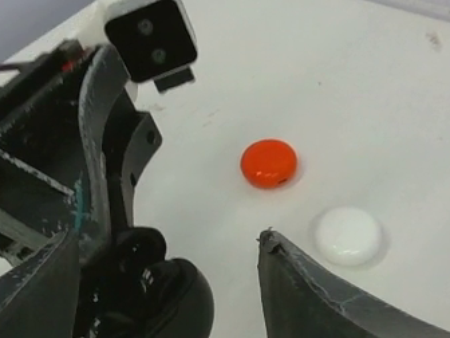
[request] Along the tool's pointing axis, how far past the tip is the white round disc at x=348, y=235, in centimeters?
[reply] roughly 13.0 centimeters
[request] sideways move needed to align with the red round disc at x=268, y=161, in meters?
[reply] right 0.083 meters
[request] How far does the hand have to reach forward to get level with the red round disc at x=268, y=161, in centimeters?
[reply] roughly 21.6 centimeters
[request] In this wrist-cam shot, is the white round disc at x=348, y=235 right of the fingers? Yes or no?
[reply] yes
